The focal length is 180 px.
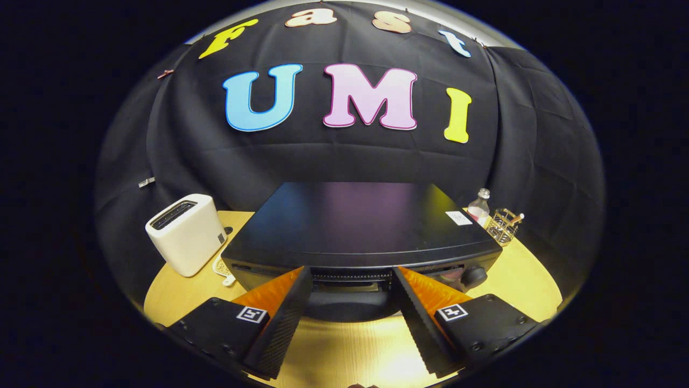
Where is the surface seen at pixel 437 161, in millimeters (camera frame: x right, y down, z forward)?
(397, -201, 702)

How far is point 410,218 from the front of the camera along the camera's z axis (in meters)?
0.219

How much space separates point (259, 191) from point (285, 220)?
20.51 inches

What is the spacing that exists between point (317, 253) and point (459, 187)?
87.6cm

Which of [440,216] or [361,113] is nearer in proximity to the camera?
[440,216]

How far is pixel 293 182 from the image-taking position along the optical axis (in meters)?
0.336

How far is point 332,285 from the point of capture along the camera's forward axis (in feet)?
0.482

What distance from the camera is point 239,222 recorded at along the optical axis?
521mm

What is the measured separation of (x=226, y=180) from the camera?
1.962 feet

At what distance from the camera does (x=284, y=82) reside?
47.0 cm

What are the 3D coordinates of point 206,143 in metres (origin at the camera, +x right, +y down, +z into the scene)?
(-0.583, -0.272, 0.504)

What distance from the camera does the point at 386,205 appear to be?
0.252 m

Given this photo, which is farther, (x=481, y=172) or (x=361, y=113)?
(x=481, y=172)

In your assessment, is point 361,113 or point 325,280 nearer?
point 325,280

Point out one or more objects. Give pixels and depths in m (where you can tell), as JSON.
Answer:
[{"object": "wire cup holder", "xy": [503, 226]}, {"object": "control knob", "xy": [474, 276], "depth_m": 0.152}, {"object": "small clear bottle", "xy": [479, 205]}, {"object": "black toaster oven", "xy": [355, 226], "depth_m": 0.204}, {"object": "white slot toaster", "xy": [185, 233]}]

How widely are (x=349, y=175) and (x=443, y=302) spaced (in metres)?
0.632

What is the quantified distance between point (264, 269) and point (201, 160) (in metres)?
0.714

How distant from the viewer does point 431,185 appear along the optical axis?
330mm
